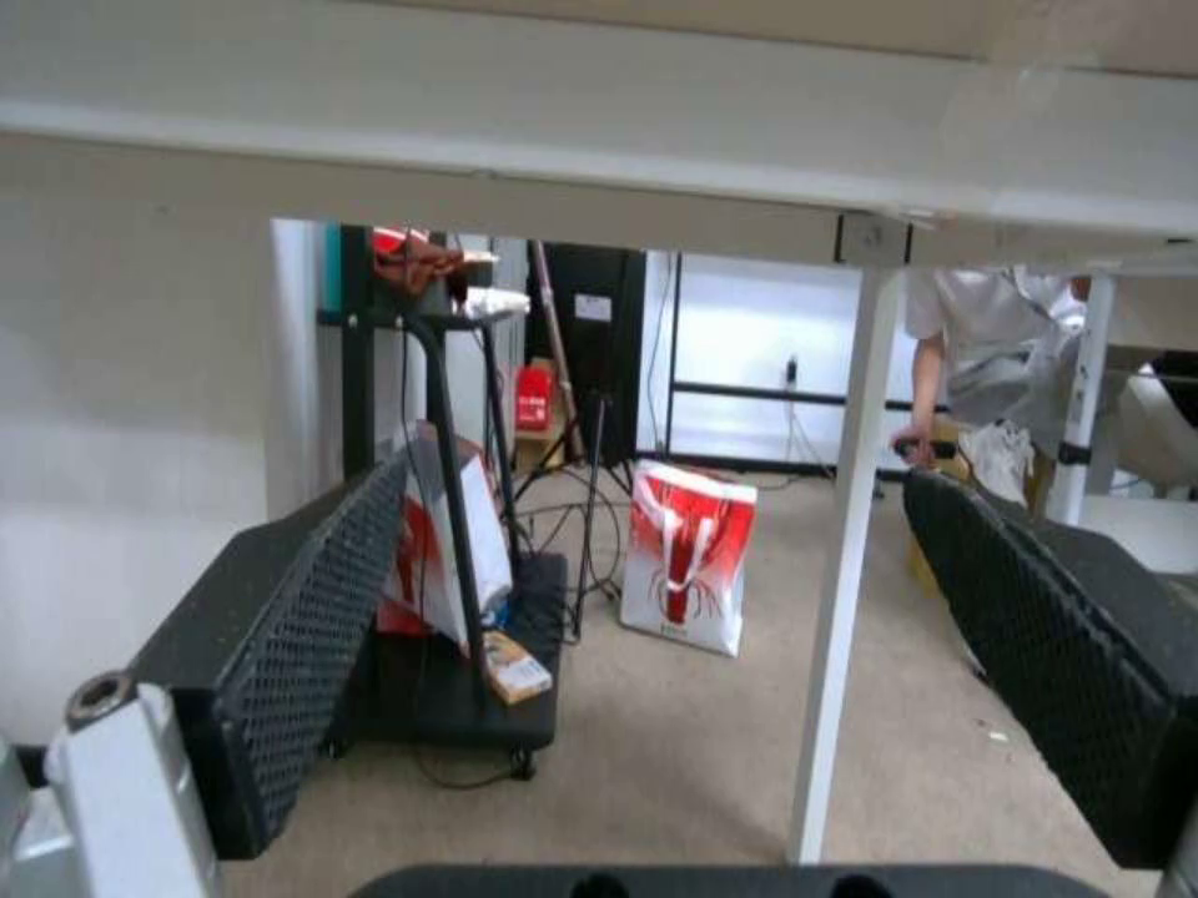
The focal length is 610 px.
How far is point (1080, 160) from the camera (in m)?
0.261
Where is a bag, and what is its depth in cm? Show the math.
Pixel: (693, 519)
Opposite edges: (628, 552), (742, 564)
Size in pixels = √((742 − 628)² + (564 − 552)²) = 115 px
Actual size ≈ 27.1 cm
Distance from the camera = focal length × actual size ÷ size in pixels = 610 × 27.1 ÷ 115 = 143.7 cm
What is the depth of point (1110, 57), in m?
0.245
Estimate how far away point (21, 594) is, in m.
0.888
